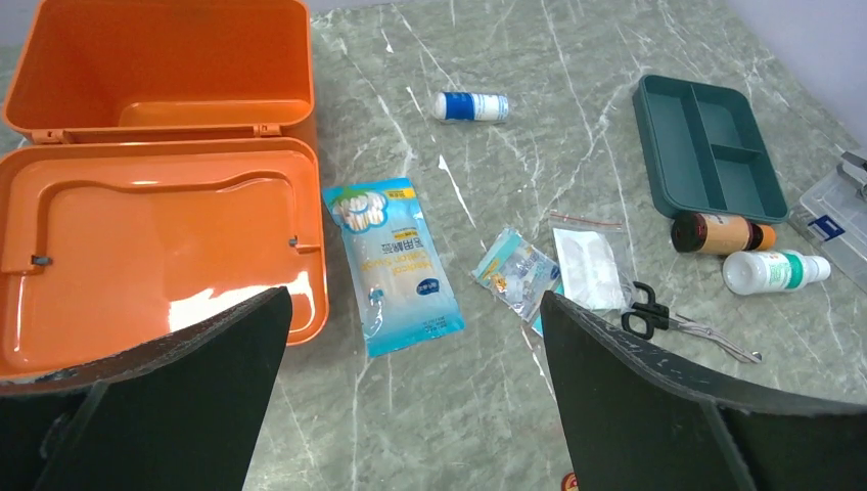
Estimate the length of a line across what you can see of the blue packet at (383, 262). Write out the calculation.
True size ~ 8.5 cm
Endpoints: (351, 272), (434, 248)
Size in pixels = sqrt((434 - 351)**2 + (272 - 248)**2) = 86 px
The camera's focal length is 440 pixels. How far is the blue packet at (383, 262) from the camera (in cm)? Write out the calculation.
Distance = focal length * true size / size in pixels = 440 * 8.5 / 86 = 43.5 cm
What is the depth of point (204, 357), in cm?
9.4
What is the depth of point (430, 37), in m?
0.600
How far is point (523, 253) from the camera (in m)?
0.446
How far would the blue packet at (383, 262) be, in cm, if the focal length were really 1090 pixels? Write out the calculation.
Distance = focal length * true size / size in pixels = 1090 * 8.5 / 86 = 107.7 cm
